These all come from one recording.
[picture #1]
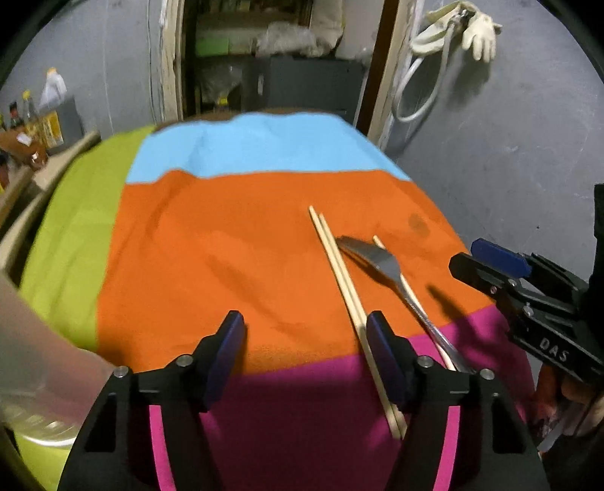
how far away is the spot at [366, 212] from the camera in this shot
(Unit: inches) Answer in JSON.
{"result_in": 8.6}
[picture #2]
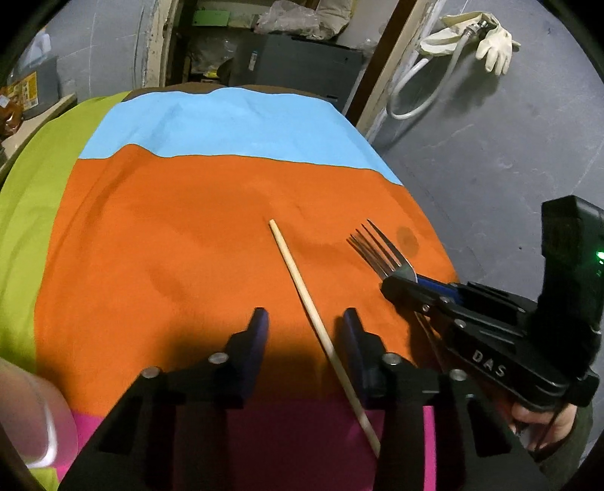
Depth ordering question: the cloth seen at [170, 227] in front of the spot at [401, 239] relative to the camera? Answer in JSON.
{"result": true}
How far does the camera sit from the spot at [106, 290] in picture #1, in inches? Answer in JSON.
{"result_in": 4.9}
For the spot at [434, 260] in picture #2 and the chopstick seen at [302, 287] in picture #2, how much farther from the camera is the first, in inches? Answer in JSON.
{"result_in": 2.4}
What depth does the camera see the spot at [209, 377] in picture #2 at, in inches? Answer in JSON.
{"result_in": 2.7}
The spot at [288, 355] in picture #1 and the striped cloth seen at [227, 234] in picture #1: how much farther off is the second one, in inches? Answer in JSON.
{"result_in": 1.9}
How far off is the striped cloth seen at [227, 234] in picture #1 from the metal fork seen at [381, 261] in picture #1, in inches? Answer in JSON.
{"result_in": 4.7}
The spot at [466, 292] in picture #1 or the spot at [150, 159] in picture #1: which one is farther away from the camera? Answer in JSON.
{"result": "spot at [150, 159] in picture #1"}
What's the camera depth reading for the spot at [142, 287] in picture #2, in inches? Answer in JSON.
{"result_in": 4.1}
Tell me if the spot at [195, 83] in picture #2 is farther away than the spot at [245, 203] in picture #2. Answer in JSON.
{"result": true}
